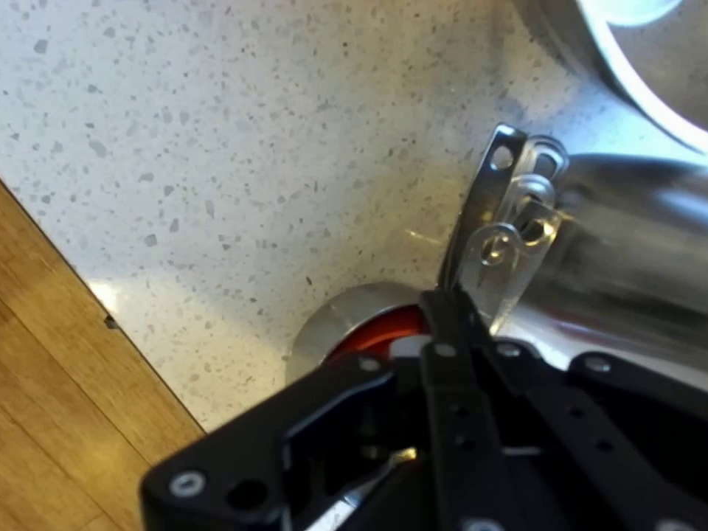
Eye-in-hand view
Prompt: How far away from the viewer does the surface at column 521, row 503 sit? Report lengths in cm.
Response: 8.4

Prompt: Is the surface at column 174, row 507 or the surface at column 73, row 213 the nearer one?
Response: surface at column 174, row 507

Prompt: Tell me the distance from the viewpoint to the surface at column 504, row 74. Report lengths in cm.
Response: 23.5

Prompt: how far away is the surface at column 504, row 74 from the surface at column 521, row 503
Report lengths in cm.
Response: 19.7

